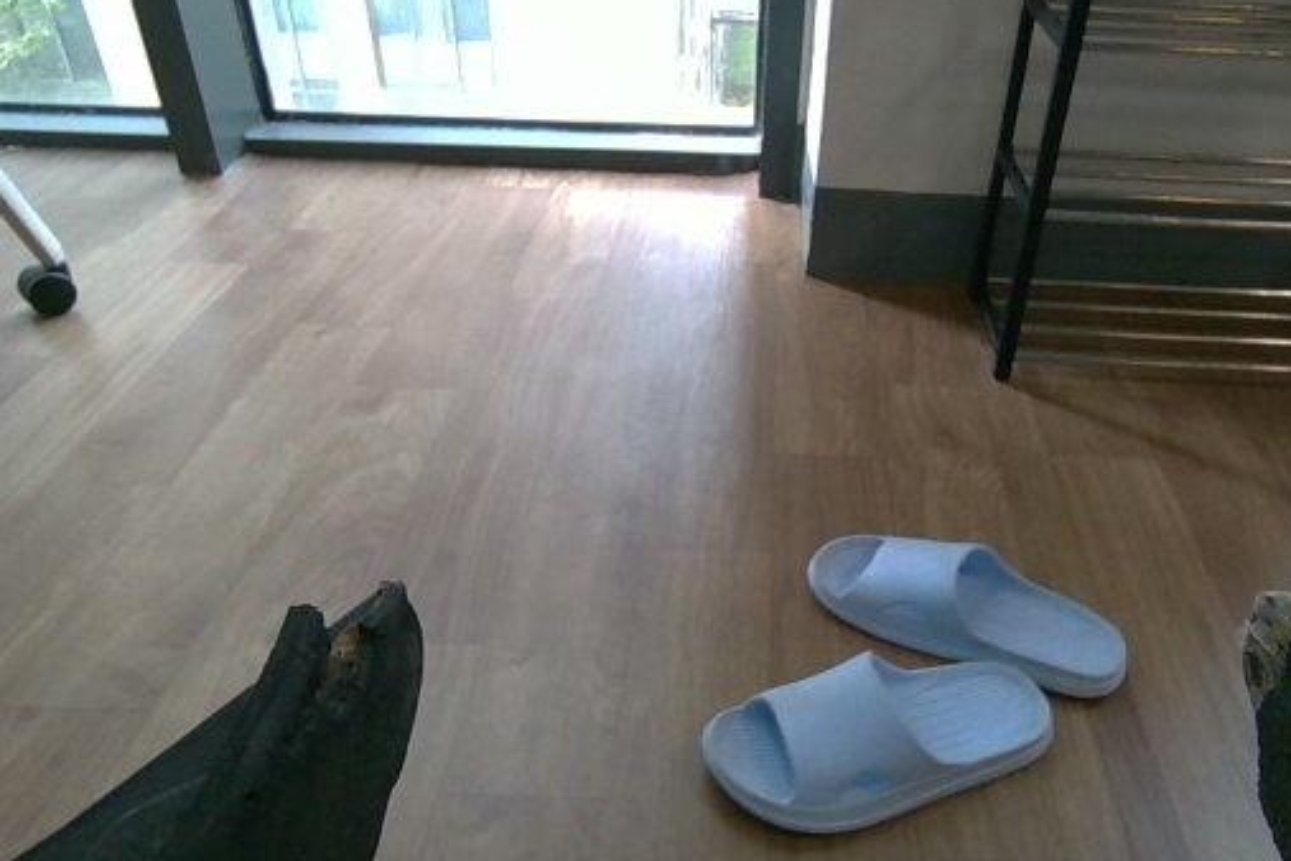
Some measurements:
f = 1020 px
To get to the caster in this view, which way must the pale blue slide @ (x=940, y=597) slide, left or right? left
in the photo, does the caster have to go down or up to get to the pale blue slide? down
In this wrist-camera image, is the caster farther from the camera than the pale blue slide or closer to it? farther
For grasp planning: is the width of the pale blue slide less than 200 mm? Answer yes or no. yes
